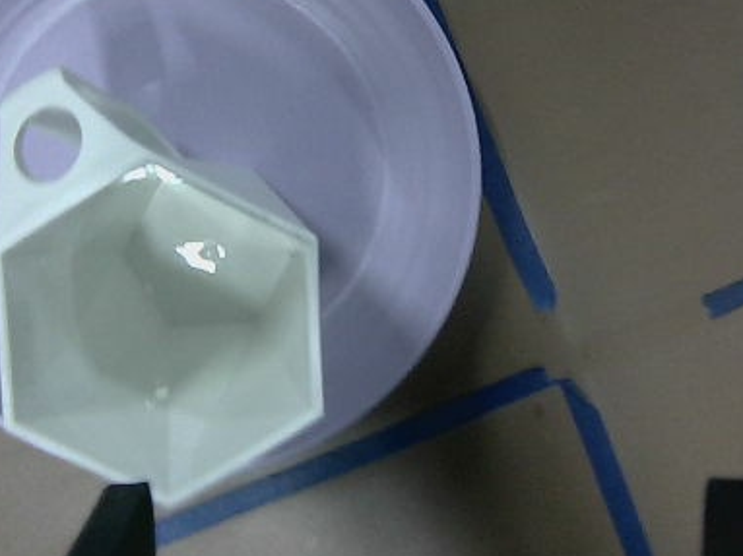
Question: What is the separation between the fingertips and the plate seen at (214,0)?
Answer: 20.3 cm

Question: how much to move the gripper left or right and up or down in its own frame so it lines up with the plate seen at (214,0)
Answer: left 6.5 cm / up 9.9 cm

